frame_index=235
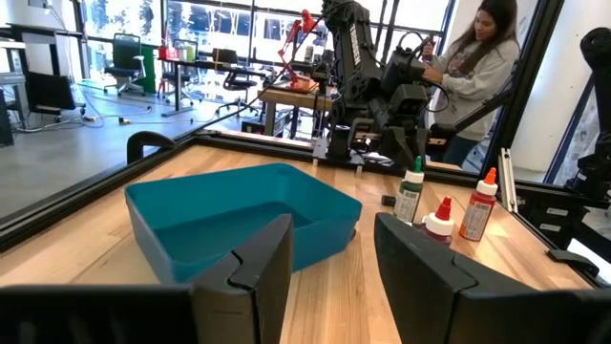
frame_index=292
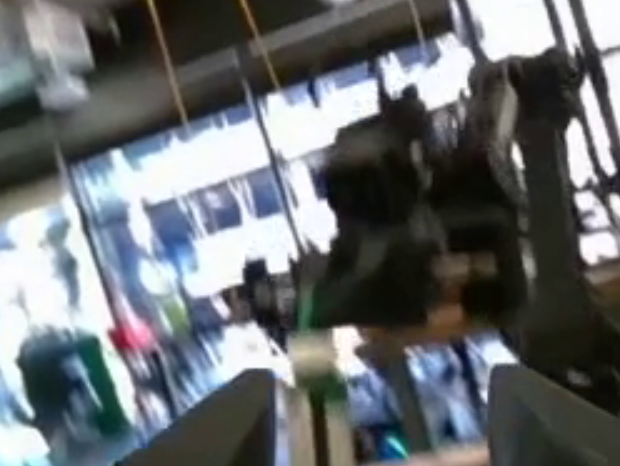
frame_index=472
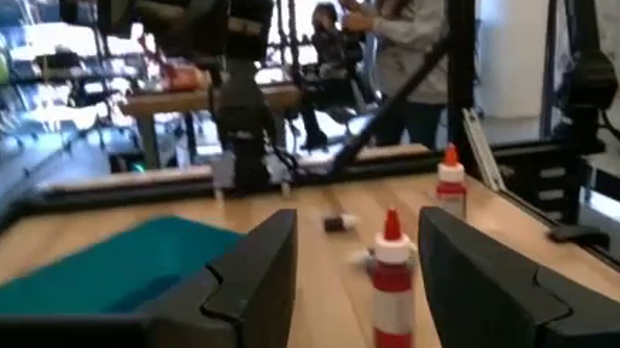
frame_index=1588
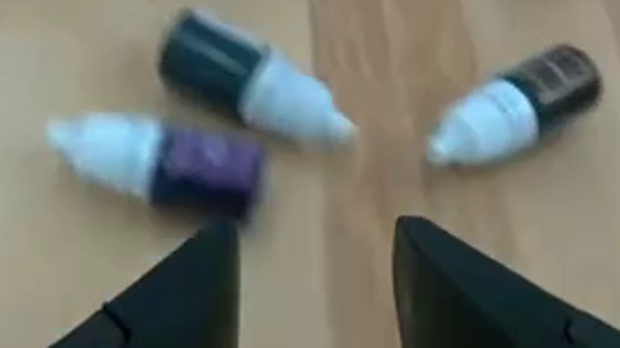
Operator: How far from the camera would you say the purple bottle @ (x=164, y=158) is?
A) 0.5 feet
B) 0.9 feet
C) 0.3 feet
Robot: A)
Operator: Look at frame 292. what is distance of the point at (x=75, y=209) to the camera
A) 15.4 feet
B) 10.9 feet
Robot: A)
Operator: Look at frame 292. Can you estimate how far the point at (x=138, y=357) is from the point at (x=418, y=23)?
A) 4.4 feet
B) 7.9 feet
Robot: B)
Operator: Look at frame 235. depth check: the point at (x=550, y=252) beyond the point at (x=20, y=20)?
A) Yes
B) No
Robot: B)
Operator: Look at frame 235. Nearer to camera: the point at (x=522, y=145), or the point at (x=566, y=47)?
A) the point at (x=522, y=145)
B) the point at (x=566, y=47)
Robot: B)
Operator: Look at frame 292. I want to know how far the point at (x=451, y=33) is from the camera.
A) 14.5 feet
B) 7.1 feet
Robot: A)
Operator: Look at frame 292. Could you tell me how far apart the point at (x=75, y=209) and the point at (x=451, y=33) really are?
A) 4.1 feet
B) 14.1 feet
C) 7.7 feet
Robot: C)
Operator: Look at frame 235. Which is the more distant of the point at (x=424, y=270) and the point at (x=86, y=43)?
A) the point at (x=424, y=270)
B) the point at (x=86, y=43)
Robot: B)
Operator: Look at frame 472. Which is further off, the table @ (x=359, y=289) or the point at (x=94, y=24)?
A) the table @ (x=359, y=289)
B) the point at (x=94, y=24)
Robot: A)
